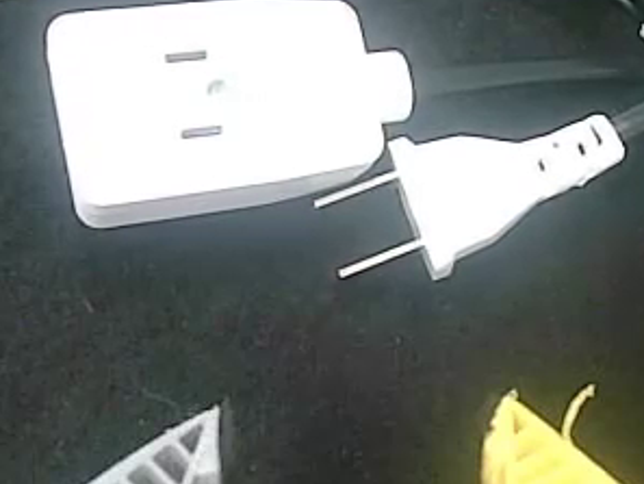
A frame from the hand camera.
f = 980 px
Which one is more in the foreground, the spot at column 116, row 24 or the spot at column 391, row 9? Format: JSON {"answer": "spot at column 116, row 24"}
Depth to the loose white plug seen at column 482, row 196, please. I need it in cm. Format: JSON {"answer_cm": 16.4}
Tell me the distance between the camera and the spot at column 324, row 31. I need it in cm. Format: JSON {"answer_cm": 15.9}
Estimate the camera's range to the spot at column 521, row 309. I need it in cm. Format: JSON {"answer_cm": 17.7}
